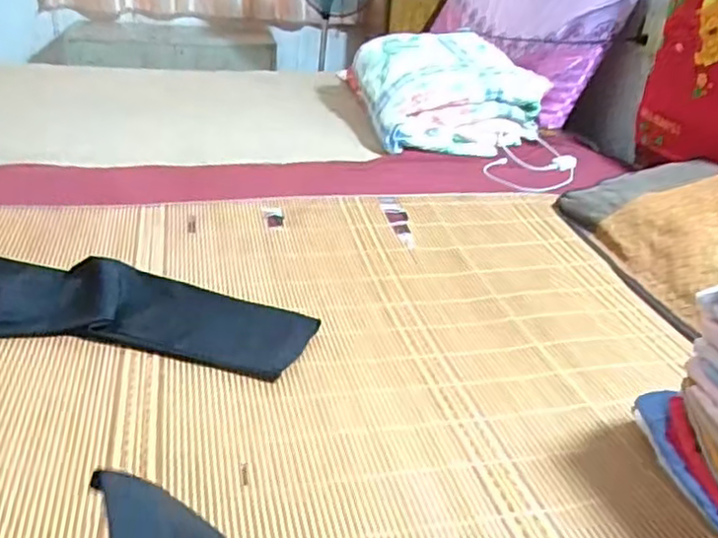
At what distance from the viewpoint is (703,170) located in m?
1.284

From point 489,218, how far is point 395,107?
1.478 feet

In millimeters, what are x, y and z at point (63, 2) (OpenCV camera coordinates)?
(-1135, -1025, 2559)

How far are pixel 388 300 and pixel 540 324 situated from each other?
22.4cm

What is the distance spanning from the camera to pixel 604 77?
5.793 feet

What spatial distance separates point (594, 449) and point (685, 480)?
9.3cm

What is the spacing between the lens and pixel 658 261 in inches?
42.38

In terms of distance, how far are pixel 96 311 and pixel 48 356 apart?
9.9cm

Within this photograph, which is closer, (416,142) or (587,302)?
(587,302)

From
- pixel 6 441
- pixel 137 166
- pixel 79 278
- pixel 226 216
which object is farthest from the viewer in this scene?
pixel 137 166

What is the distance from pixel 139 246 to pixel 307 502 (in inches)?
22.24

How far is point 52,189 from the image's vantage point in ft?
3.983

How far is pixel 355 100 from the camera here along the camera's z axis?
1949 mm

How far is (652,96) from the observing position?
4.993 feet

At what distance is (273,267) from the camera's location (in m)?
1.031

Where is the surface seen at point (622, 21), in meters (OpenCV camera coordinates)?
(0.679, -0.638, 1.700)

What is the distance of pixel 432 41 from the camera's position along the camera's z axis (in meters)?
1.730

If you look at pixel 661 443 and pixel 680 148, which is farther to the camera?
pixel 680 148

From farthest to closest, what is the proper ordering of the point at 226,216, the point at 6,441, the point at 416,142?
the point at 416,142, the point at 226,216, the point at 6,441

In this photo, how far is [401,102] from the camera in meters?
1.556

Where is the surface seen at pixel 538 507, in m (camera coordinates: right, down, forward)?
(0.175, 0.232, 0.643)

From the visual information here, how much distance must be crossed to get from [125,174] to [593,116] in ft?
4.024

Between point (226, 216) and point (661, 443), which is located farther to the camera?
point (226, 216)
